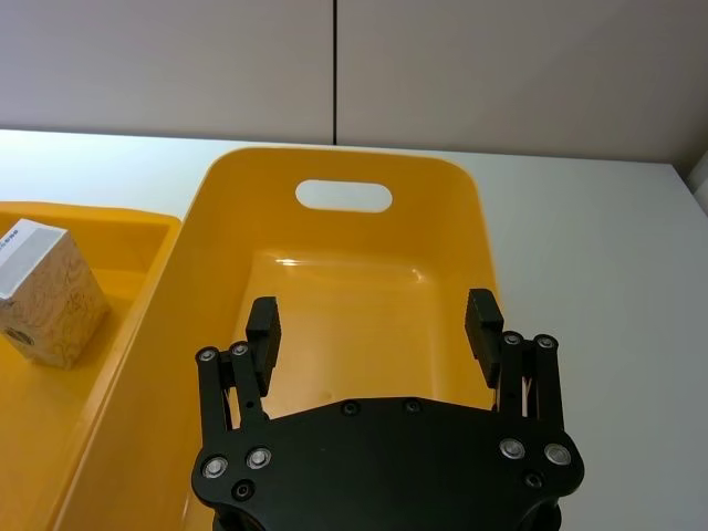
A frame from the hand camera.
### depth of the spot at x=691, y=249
Roughly 41.6 cm

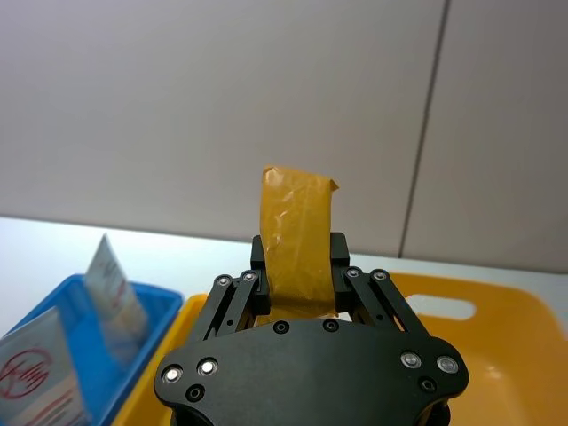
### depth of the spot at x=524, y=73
Roughly 39.2 cm

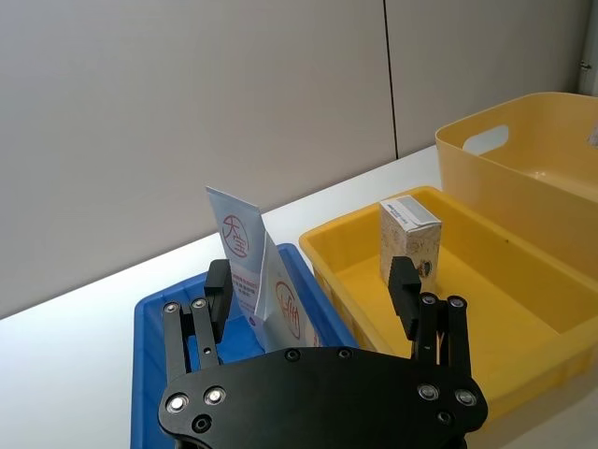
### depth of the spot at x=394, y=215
Roughly 34.6 cm

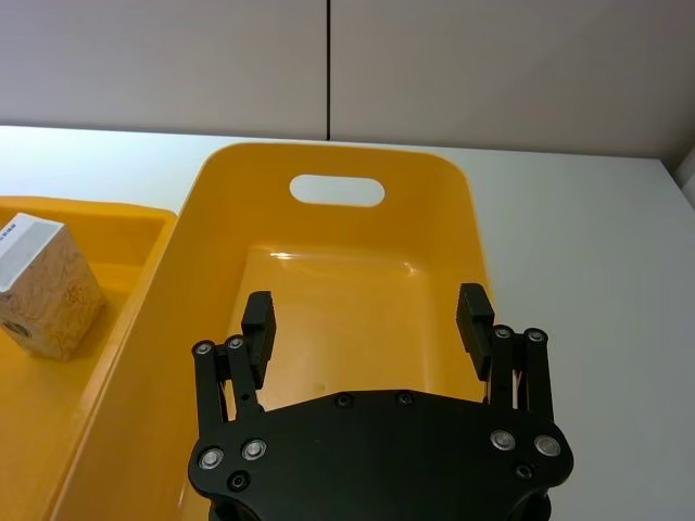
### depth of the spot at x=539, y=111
Roughly 44.6 cm

